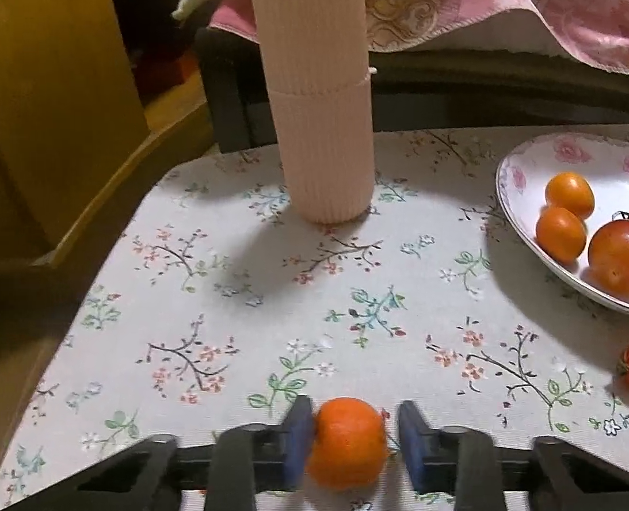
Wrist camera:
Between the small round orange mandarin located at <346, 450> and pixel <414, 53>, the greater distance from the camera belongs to pixel <414, 53>.
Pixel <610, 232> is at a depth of 19 cm.
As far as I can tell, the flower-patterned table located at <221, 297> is 25 cm from the camera.
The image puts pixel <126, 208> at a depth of 71 cm.
